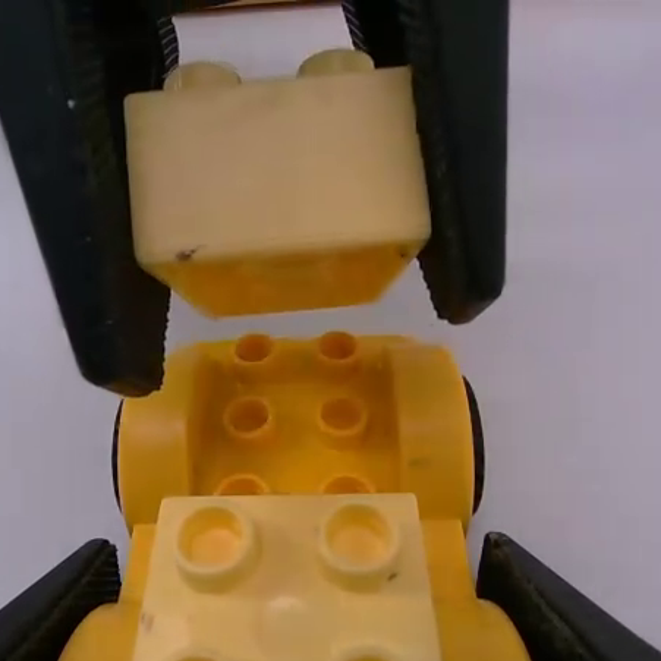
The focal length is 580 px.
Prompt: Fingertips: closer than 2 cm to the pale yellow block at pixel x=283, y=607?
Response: Nope

